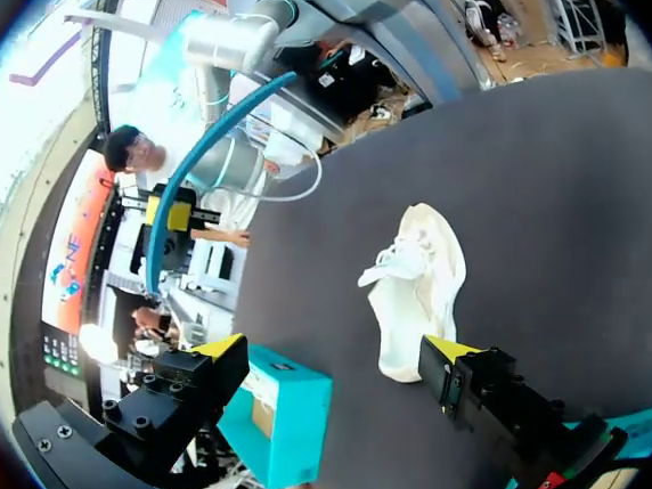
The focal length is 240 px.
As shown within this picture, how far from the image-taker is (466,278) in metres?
0.33

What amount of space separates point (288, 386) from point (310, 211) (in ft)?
1.67

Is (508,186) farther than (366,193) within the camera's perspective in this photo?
No

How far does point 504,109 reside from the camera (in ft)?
1.09

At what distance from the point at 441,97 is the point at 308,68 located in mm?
1610

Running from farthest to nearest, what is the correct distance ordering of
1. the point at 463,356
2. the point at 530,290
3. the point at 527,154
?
the point at 527,154 → the point at 530,290 → the point at 463,356

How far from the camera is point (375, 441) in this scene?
337mm

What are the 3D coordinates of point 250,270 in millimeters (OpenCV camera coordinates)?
(-315, 108, 965)

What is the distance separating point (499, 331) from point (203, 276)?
210.8cm

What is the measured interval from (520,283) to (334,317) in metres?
0.39

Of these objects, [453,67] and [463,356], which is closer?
[463,356]

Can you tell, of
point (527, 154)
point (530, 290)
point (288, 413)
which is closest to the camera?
point (530, 290)

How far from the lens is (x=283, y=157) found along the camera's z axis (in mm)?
2237

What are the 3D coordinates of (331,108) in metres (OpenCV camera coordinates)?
(0.038, -1.273, 2.012)

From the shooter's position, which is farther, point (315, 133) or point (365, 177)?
point (315, 133)

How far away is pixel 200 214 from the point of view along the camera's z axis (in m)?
0.28

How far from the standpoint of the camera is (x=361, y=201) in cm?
57.9

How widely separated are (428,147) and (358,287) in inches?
13.62

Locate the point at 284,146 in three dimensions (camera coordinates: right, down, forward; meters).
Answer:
(-0.393, -0.913, 2.101)

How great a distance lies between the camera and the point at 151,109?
1.09 m

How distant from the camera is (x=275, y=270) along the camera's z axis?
798mm

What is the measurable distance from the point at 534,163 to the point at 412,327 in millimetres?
345

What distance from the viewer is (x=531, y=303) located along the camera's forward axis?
0.783ft
